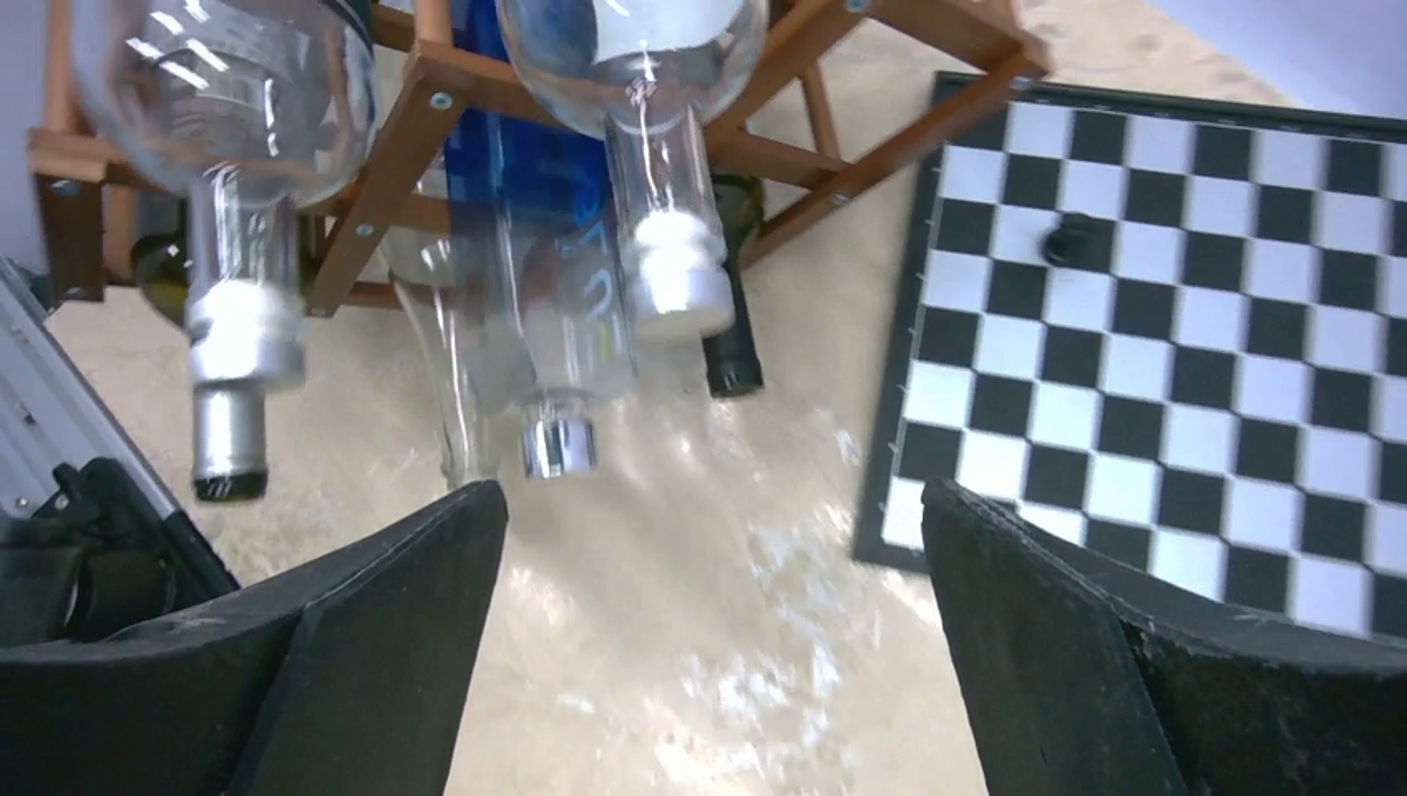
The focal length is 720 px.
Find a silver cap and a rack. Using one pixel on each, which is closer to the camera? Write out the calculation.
Silver cap: at (559, 440), depth ≈ 30.3 cm
Rack: at (457, 82), depth ≈ 25.4 cm
Comparison: 25.4 < 30.3
Answer: rack
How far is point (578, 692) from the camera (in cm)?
43.5
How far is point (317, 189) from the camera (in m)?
0.265
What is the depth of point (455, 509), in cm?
12.3
